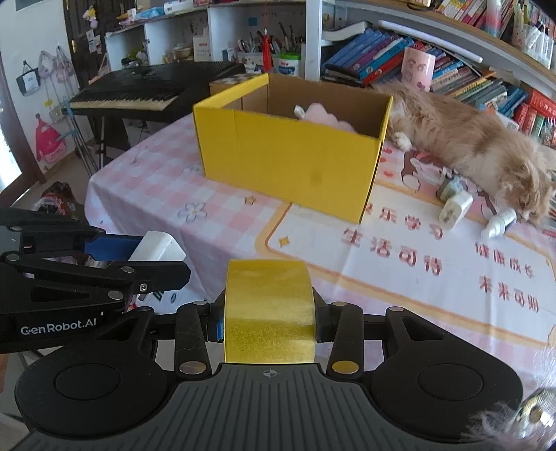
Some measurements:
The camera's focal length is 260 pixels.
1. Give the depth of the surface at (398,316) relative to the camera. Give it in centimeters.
7.5 cm from the camera.
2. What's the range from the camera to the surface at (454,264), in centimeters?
Close to 26.2 cm.
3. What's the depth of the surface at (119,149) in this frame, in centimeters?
Somewhere near 153.8 cm.
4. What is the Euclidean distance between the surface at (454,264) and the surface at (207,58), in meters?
That's roughly 1.029 m.
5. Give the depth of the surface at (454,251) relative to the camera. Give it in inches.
10.9 in from the camera.
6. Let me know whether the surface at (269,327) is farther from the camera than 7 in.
No.
